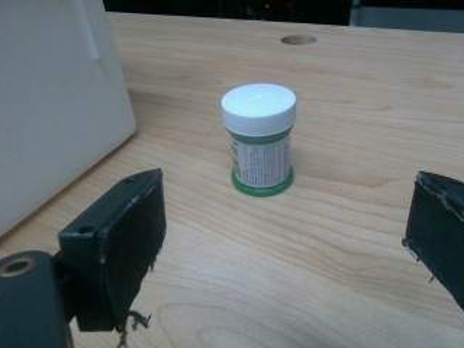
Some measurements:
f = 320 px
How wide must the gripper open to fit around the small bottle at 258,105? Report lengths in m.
0.031 meters
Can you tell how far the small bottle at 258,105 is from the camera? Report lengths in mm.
164 millimeters
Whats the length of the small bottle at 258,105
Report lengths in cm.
6.4 centimeters
